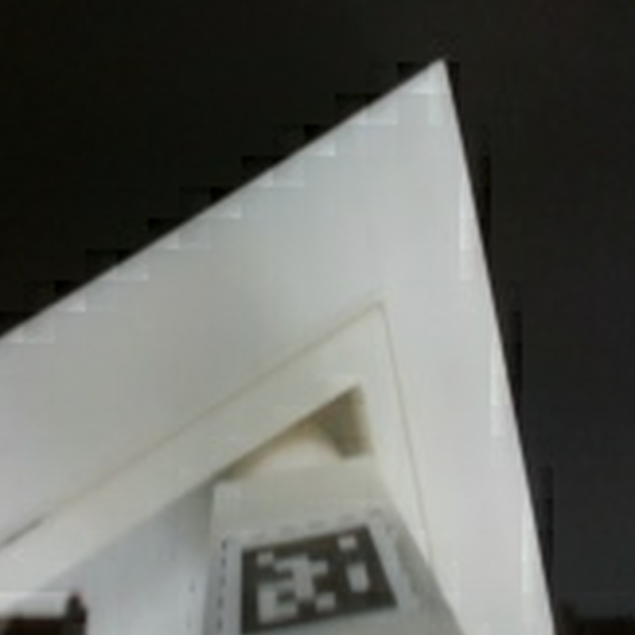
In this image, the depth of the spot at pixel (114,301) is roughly 115mm.
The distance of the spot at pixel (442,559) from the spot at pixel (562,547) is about 49mm.
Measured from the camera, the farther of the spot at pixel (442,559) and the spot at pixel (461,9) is the spot at pixel (461,9).
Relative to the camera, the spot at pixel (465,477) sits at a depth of 124mm.
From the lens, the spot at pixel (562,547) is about 156mm away.
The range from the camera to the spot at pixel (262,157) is 142mm.
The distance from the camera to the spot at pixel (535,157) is 151mm.
